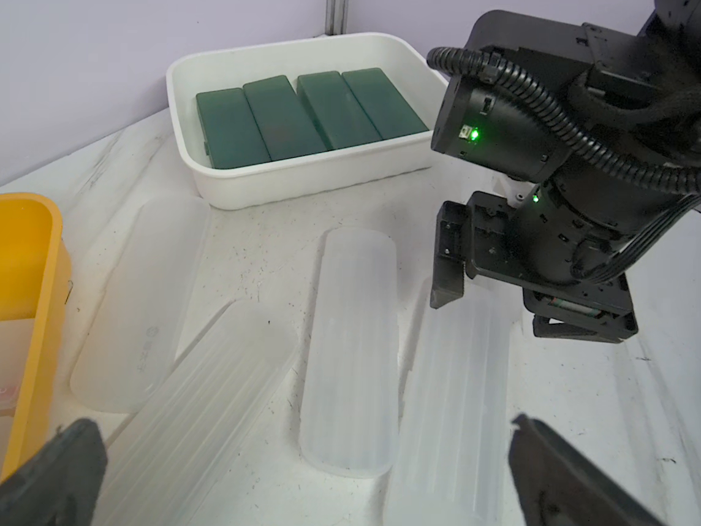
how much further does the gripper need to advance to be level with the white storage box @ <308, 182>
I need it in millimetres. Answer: About 368 millimetres
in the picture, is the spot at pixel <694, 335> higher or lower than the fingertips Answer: Higher
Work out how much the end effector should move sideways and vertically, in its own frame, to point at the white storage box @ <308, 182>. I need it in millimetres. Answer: Left by 7 millimetres / down by 98 millimetres
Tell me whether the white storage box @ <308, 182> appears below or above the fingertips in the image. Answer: Above
